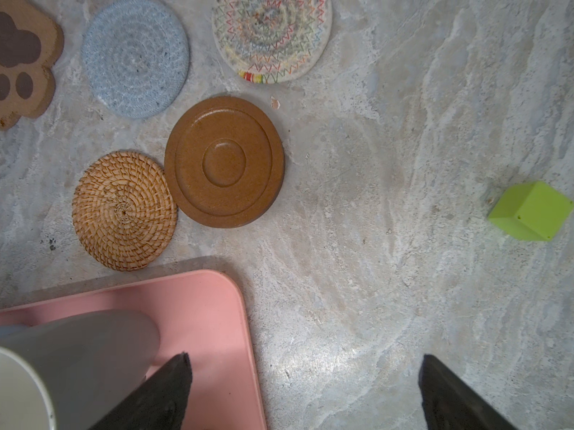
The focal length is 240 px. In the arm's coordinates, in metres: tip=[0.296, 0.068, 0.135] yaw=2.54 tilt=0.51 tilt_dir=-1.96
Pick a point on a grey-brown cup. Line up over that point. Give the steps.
Grey-brown cup: at (60, 357)
Where the gripper would land: (318, 293)
Gap right in the picture ≈ -0.152 m
Gap up in the picture ≈ -0.023 m
Picture right, in the arm's axes = (cos(yaw), sin(yaw)) = (cos(2.54), sin(2.54)) = (-0.824, 0.566)
Picture up, in the arm's axes = (-sin(yaw), cos(yaw)) = (-0.566, -0.824)
Move = gap right × picture right + gap up × picture up = -0.152 × (-0.824, 0.566) + (-0.023) × (-0.566, -0.824) = (0.138, -0.067) m
Goal = tip + move = (0.296, 0.068) + (0.138, -0.067) = (0.434, 0.001) m
Distance to move = √(0.138² + (-0.067)²) = 0.153 m
Lined up to begin with (within 0.02 m)? 0.153 ≥ 0.02, so no
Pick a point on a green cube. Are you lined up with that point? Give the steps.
Green cube: at (531, 211)
Where the gripper would land: (318, 293)
Gap right in the picture ≈ 0.151 m
Gap up in the picture ≈ 0.066 m
Picture right, in the arm's axes = (cos(yaw), sin(yaw)) = (cos(2.54), sin(2.54)) = (-0.824, 0.566)
Picture up, in the arm's axes = (-sin(yaw), cos(yaw)) = (-0.566, -0.824)
Move = gap right × picture right + gap up × picture up = 0.151 × (-0.824, 0.566) + 0.066 × (-0.566, -0.824) = (-0.162, 0.031) m
Goal = tip + move = (0.296, 0.068) + (-0.162, 0.031) = (0.134, 0.099) m
Distance to move = √((-0.162)² + 0.031²) = 0.165 m
Lined up (within 0.02 m)? 0.165 ≥ 0.02, so no
